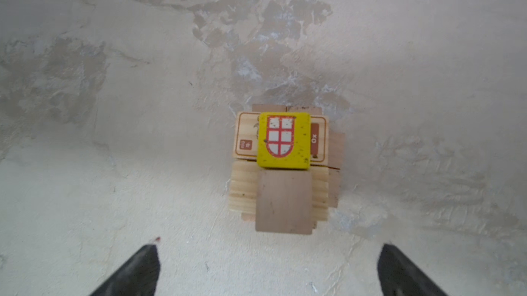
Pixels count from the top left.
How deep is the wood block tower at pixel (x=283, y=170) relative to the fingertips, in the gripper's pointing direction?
Estimated 52 millimeters.
